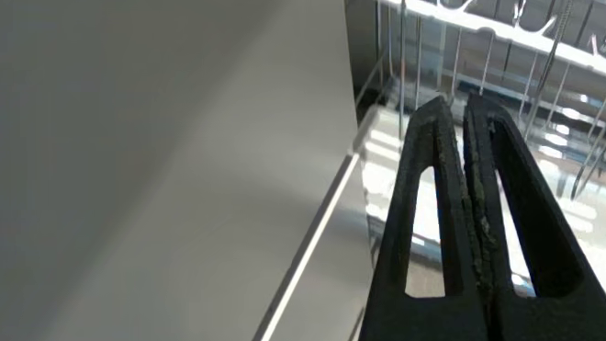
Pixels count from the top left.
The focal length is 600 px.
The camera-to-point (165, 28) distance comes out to 226 mm.
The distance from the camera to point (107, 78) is 209 mm.
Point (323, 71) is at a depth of 384 mm.
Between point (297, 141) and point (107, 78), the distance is 186 mm.
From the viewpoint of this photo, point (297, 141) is 385 mm away.
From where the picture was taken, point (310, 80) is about 370 mm away.
